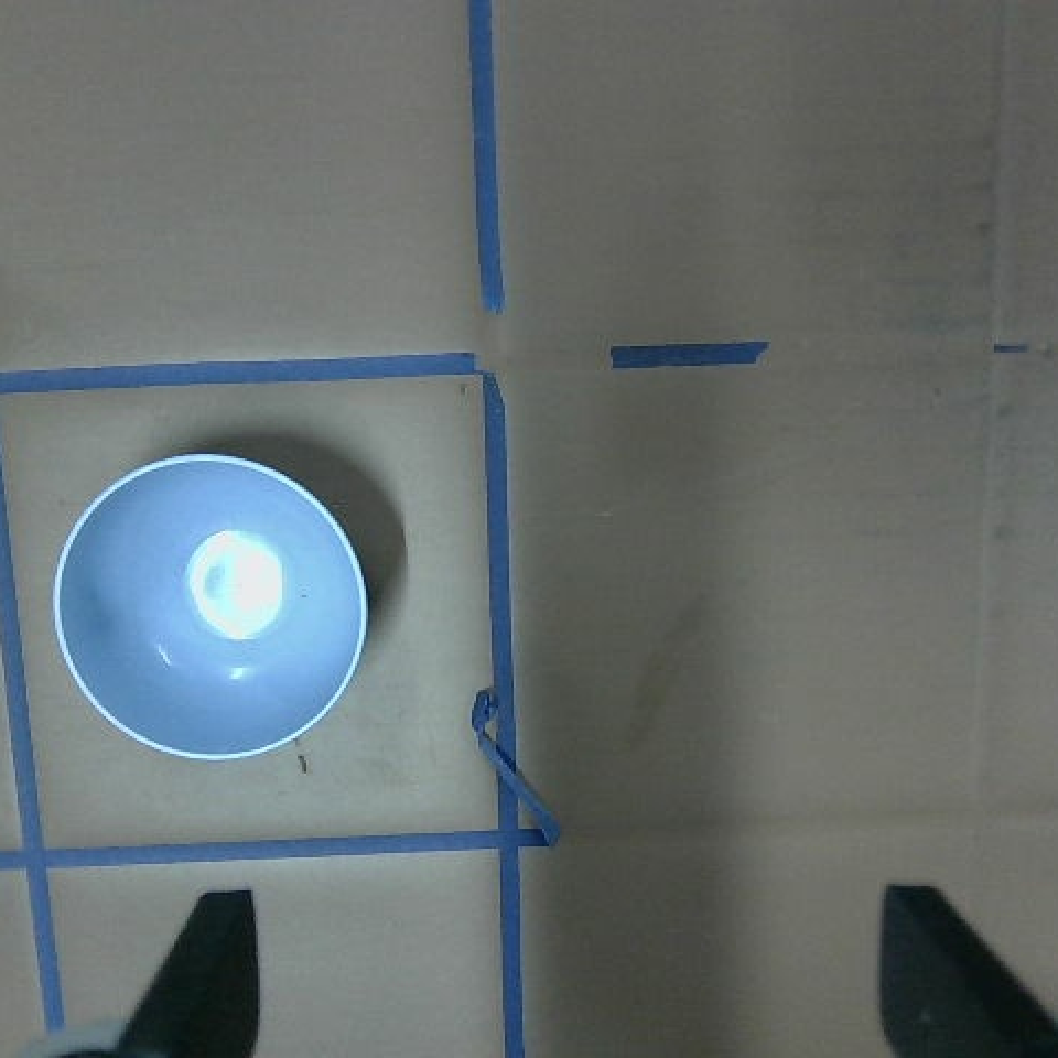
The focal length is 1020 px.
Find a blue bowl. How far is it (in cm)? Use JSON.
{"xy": [208, 607], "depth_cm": 49.7}
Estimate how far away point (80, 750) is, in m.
0.51
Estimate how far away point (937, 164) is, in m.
0.47
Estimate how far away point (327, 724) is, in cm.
51.0
